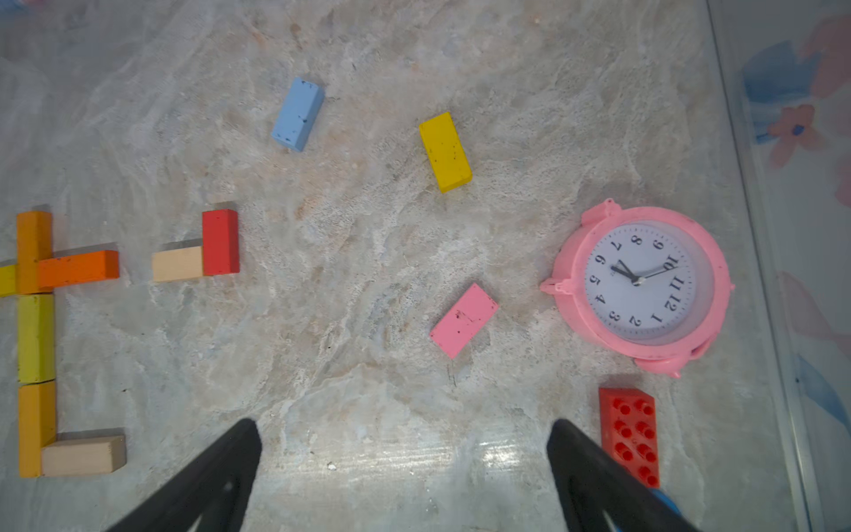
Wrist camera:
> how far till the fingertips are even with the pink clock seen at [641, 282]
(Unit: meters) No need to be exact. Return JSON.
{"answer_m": 0.14}
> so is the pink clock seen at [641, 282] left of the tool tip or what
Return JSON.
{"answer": false}
